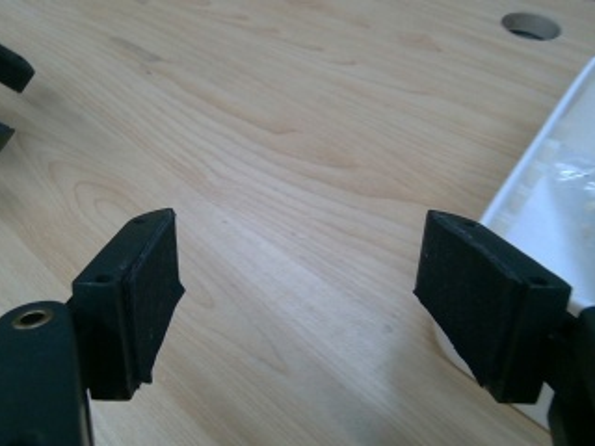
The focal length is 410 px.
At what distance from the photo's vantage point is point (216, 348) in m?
0.188

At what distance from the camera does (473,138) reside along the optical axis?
28.2 centimetres

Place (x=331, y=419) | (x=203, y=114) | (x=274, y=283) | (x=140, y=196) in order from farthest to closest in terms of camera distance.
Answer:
(x=203, y=114)
(x=140, y=196)
(x=274, y=283)
(x=331, y=419)

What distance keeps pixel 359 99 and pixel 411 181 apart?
8.4 centimetres

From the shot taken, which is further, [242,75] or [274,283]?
[242,75]

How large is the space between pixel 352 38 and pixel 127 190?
23.5 centimetres

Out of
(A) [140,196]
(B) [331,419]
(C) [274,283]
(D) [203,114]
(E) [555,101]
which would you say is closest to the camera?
(B) [331,419]

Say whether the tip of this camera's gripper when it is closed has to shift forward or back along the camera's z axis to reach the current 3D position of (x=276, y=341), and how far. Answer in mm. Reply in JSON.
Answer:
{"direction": "forward", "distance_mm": 80}

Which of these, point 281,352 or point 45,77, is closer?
point 281,352

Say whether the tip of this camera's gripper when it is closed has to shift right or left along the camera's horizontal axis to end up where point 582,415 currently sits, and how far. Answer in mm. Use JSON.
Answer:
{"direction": "right", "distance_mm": 46}

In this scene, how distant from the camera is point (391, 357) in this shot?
19.1cm

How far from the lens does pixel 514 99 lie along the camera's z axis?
310 mm

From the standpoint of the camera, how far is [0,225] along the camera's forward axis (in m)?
0.222

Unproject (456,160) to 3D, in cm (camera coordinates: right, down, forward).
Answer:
(10.1, -4.0, 26.9)

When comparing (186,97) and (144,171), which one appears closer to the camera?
(144,171)

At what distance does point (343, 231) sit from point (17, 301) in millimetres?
176

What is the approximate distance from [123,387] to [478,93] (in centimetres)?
31.9

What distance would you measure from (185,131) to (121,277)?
22.7 cm

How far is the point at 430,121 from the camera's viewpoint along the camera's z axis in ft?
0.954

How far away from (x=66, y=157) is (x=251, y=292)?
0.529ft

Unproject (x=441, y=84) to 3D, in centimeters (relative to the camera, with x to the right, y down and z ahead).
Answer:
(10.9, -10.6, 31.8)

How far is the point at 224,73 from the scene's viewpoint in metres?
0.317

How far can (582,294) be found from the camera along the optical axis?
215mm

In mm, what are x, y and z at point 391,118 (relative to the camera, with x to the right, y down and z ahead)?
(66, -74, 292)

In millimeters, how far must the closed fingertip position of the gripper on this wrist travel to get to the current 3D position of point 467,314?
46

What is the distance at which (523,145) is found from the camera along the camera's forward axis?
11.03 inches

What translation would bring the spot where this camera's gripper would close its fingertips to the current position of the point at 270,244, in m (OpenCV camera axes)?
(-0.014, 0.005, 0.111)
